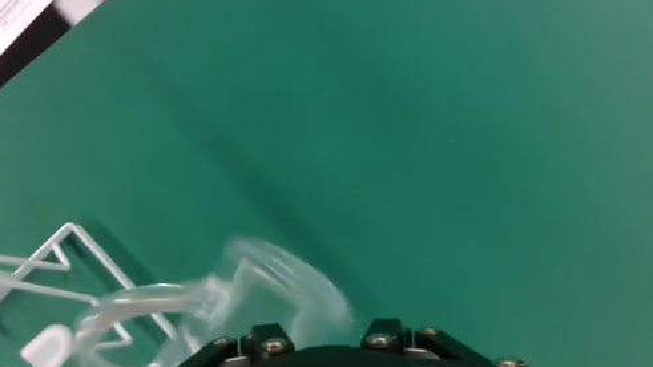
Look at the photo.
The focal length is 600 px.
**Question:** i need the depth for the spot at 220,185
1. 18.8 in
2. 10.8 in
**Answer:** 1. 18.8 in

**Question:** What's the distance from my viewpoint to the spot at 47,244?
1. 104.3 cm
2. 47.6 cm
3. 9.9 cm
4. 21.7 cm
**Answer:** 2. 47.6 cm

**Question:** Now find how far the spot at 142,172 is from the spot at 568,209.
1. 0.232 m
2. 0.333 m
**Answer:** 2. 0.333 m

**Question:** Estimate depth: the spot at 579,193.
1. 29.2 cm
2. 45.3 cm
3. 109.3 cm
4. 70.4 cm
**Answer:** 2. 45.3 cm

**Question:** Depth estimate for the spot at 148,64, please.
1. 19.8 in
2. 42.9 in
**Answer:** 1. 19.8 in

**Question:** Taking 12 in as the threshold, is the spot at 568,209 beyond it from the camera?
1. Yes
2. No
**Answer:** 1. Yes

